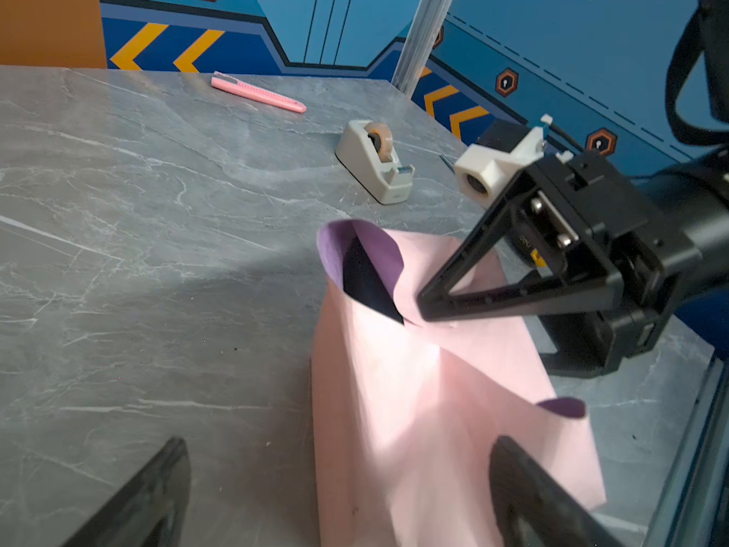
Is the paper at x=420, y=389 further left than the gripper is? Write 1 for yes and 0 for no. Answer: 0
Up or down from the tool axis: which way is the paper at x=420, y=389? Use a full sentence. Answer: For pointing at the paper at x=420, y=389, the required vertical shift in gripper coordinates is down.
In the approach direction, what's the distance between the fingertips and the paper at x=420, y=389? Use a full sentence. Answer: To be level with the paper at x=420, y=389, the gripper must still advance 1.8 in.
